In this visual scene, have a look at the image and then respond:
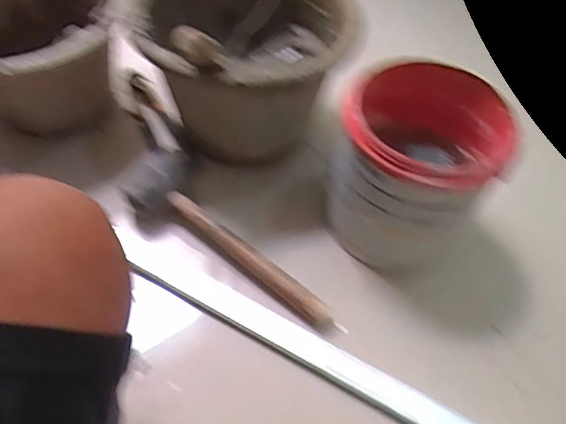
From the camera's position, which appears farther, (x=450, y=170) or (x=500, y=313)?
(x=500, y=313)

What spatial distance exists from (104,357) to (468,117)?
1.633 ft

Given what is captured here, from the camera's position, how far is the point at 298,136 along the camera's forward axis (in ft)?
2.116

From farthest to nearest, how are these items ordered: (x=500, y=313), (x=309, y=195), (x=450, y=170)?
1. (x=309, y=195)
2. (x=500, y=313)
3. (x=450, y=170)

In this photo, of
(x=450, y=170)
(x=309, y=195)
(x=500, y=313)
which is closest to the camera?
(x=450, y=170)

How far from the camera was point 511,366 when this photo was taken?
21.45 inches

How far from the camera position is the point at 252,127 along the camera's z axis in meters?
0.614

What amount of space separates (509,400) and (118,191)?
0.536 m

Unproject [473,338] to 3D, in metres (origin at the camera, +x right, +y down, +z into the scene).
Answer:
(0.225, 0.149, 0.569)

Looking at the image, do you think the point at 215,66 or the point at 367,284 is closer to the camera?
the point at 215,66

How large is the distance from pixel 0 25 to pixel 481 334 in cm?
76.7

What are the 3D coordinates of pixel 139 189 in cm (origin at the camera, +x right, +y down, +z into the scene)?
(-17.9, -2.8, 60.0)

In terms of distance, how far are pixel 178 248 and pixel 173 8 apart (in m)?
0.308

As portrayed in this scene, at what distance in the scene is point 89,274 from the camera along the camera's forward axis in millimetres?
270

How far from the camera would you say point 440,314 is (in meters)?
0.587

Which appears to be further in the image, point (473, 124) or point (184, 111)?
point (184, 111)

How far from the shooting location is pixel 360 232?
60.8 cm

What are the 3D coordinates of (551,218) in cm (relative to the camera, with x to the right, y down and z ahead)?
(30.4, 0.8, 54.8)

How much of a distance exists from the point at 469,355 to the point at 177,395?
13.16 inches

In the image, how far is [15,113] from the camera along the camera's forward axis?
0.646 meters

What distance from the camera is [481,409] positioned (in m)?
0.538

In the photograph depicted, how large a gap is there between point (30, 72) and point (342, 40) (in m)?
0.371

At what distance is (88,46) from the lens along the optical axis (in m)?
0.592
